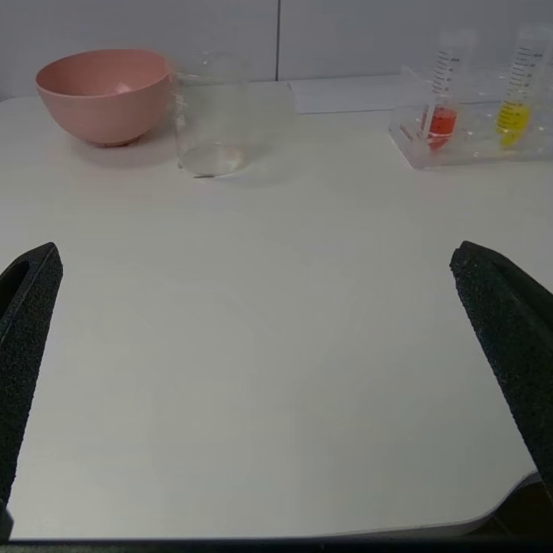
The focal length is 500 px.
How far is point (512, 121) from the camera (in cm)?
48.6
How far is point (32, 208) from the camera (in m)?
0.469
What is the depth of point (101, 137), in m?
0.526
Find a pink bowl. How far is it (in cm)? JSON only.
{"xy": [118, 108], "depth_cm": 49.4}
